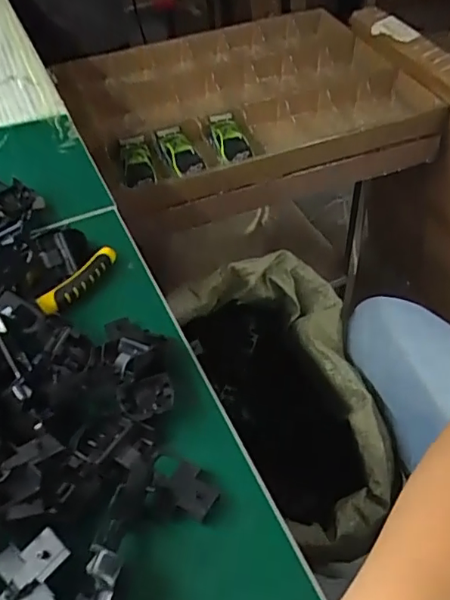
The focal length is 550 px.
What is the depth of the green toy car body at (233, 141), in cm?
88.9
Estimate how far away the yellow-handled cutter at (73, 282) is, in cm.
46.0
